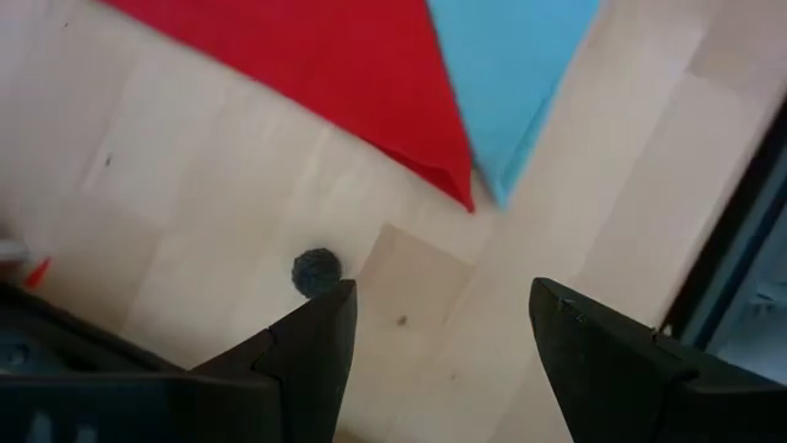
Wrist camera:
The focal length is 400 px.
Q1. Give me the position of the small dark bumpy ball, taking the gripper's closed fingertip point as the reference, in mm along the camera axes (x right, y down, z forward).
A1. (-46, -2, 70)

